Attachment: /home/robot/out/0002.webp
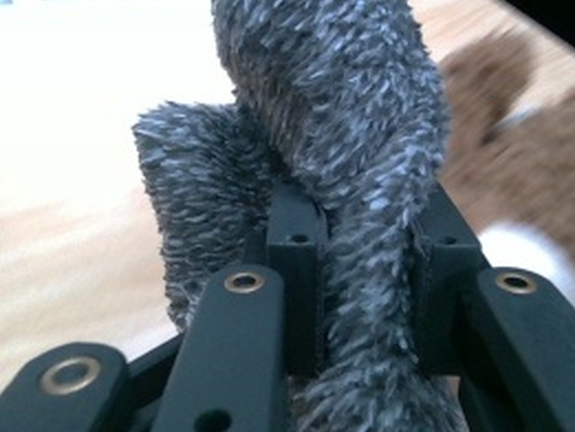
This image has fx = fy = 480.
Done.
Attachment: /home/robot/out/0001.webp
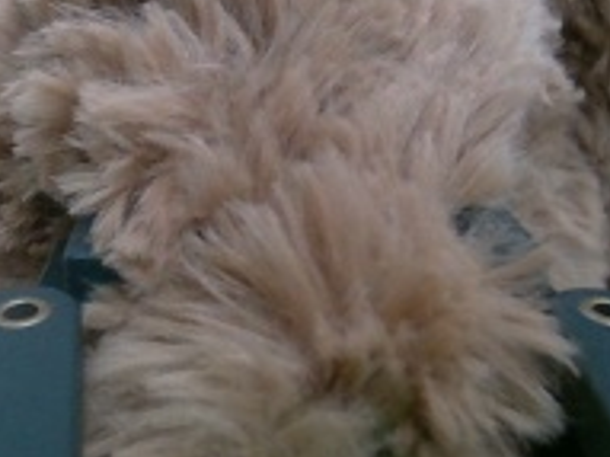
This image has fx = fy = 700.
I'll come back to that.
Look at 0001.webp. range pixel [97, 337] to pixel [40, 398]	1.6 centimetres
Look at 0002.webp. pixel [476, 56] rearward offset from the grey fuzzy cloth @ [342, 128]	12.5 centimetres
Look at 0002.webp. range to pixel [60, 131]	30.6 centimetres
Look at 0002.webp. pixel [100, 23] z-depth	38.6 centimetres
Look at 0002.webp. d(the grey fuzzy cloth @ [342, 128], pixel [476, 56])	15.9 centimetres
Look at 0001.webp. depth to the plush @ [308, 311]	7.5 centimetres
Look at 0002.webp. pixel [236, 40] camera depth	10.3 centimetres
